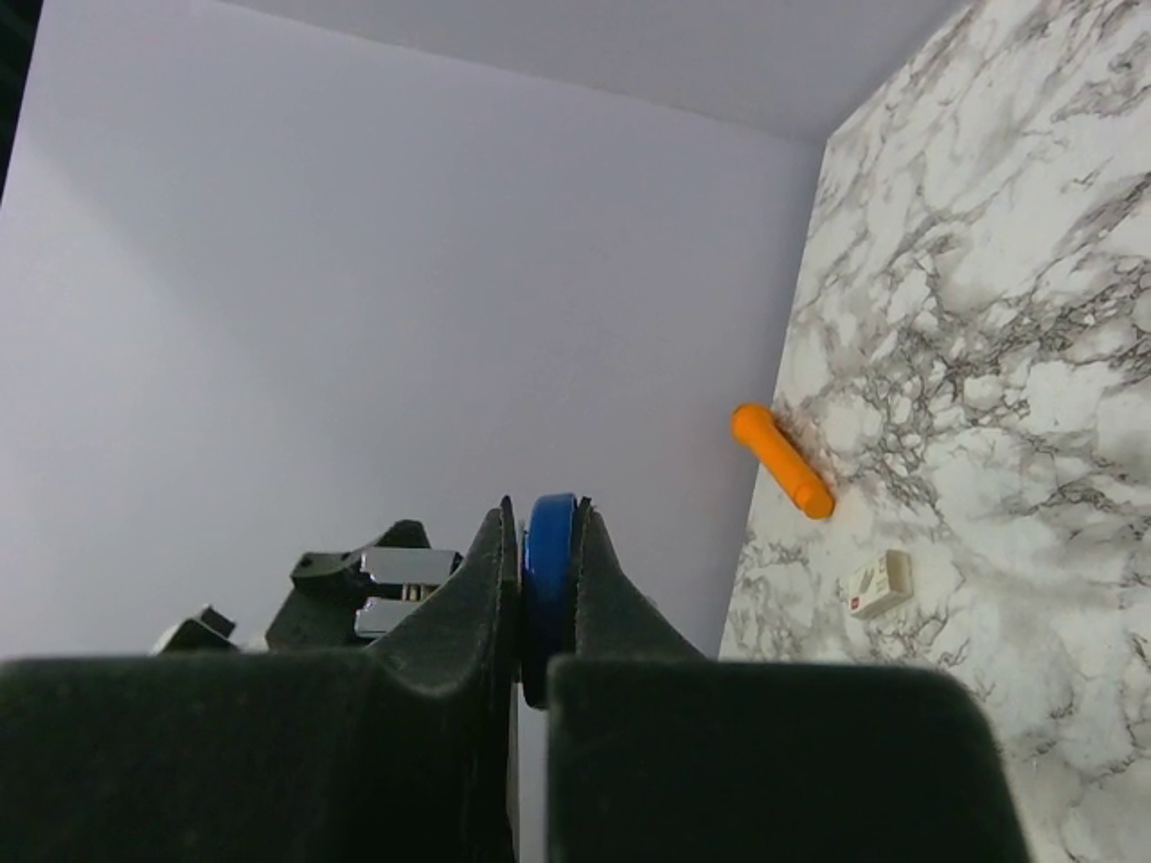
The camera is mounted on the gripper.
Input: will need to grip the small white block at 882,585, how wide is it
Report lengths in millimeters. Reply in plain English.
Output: 31 millimetres wide.
